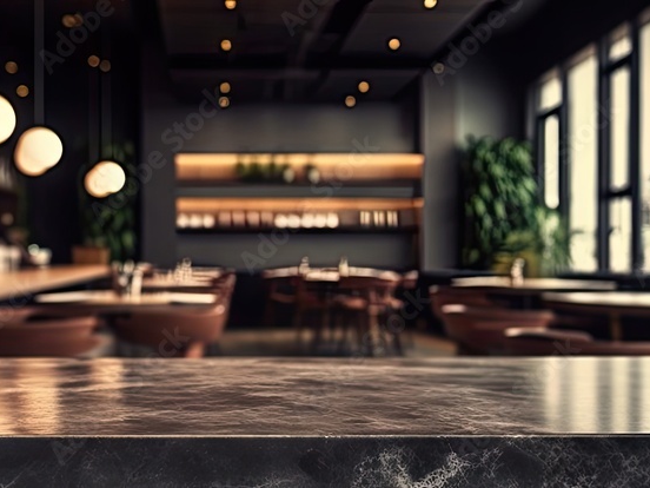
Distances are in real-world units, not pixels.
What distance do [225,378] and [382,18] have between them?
6.68 meters

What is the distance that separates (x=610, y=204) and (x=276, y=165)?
3.95 metres

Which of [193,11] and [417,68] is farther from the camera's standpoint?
[417,68]

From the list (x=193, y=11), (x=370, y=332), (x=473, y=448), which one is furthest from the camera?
(x=370, y=332)

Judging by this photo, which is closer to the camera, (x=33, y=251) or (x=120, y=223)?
(x=33, y=251)

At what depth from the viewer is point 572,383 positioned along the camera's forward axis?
1.07 m

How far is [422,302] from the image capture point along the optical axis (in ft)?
33.8

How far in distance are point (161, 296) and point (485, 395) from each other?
13.9ft

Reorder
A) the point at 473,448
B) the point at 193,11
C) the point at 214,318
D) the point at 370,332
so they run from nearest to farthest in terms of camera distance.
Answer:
1. the point at 473,448
2. the point at 214,318
3. the point at 193,11
4. the point at 370,332

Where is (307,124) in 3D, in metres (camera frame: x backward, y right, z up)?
(-10.66, -0.22, 1.52)

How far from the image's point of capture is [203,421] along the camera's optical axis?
80 cm

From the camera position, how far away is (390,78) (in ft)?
30.7

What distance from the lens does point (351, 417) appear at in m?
0.84

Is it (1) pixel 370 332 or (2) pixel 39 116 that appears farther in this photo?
(2) pixel 39 116

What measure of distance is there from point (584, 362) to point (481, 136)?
394 inches

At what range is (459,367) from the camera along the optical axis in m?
1.24

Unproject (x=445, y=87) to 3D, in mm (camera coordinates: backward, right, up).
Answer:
(-10826, 1513, 1980)

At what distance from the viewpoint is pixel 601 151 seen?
9.10 m

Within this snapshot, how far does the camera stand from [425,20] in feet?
24.5

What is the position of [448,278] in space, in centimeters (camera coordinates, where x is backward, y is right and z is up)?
(-990, 141, -40)

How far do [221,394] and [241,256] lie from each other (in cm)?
972

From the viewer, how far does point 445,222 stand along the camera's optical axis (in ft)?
35.3

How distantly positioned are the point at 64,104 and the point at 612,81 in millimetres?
6582
